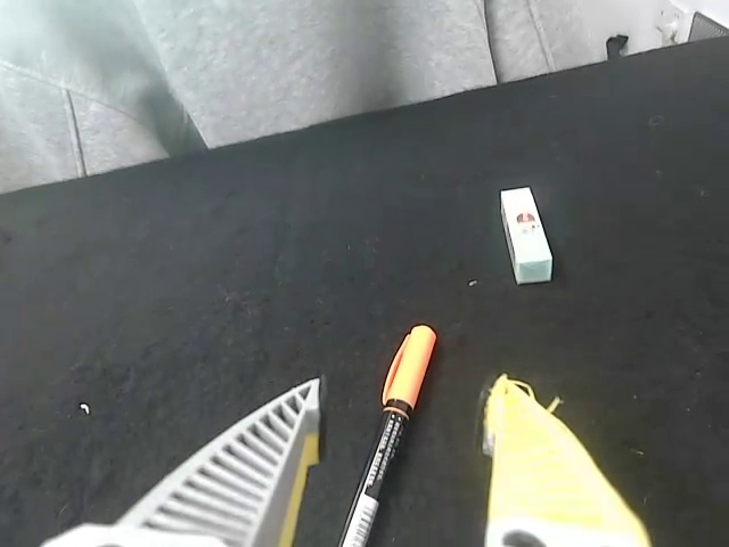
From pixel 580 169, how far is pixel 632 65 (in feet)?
0.436

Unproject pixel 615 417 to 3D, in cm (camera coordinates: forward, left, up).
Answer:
(20.4, -10.3, -5.9)

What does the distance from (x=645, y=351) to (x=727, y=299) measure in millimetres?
46

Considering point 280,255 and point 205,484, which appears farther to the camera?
point 280,255

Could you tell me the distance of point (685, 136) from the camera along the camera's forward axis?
0.997 ft

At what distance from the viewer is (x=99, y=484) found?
9.49 inches

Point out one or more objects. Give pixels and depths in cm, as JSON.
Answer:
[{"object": "orange marker", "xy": [393, 432], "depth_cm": 21.4}]

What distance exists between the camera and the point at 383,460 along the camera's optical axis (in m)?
0.208

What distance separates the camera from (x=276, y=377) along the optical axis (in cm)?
25.7

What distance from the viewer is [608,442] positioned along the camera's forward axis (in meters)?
0.198

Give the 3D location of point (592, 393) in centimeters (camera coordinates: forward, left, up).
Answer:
(21.1, -9.8, -5.2)

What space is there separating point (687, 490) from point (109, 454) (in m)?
0.246

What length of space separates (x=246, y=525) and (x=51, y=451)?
0.234 metres

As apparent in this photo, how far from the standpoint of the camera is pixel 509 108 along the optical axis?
376 millimetres

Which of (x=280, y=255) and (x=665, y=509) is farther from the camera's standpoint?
(x=280, y=255)

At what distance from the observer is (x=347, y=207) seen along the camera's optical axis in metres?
0.349

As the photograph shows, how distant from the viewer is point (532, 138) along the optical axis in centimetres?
34.4
